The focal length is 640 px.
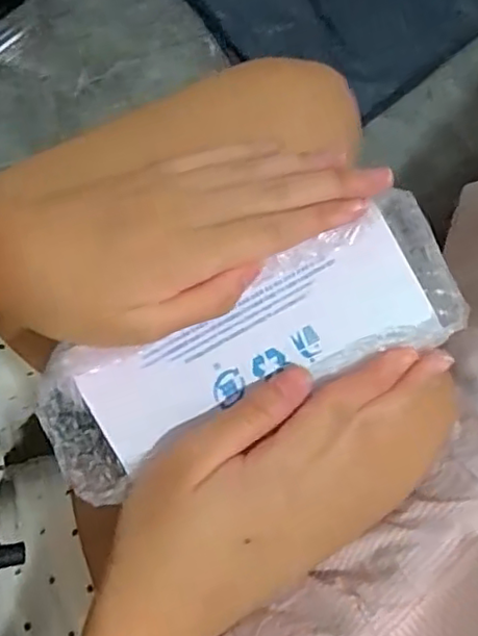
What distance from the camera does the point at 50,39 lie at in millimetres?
843

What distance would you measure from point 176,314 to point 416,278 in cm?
10.3

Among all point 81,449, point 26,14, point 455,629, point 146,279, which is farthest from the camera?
point 26,14

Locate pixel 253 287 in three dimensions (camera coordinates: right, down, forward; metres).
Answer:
(0.006, -0.014, 0.274)

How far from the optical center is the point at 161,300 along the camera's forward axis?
25.2cm

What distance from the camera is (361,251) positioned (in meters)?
0.268

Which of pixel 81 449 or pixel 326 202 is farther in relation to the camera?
pixel 81 449

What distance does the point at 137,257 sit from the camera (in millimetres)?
248

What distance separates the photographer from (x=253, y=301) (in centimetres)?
27.6

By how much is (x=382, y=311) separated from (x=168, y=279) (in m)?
0.093

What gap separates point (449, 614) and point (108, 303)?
25.8cm

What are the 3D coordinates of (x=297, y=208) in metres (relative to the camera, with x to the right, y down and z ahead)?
(0.024, -0.045, 0.257)

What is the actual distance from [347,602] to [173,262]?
239mm

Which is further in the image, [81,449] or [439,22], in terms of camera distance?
[439,22]

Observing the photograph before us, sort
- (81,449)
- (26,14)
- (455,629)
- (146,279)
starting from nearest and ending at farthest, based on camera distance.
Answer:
(146,279) < (81,449) < (455,629) < (26,14)

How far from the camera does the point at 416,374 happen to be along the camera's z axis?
27.0 centimetres

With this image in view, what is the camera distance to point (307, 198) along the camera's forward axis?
0.256 meters

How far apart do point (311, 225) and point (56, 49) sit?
0.722 m

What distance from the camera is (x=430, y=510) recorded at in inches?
14.96

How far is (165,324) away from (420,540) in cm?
21.7

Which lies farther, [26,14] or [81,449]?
[26,14]

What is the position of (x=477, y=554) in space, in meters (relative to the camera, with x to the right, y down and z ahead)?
(0.133, 0.130, 0.363)

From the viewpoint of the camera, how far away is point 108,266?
0.247 m
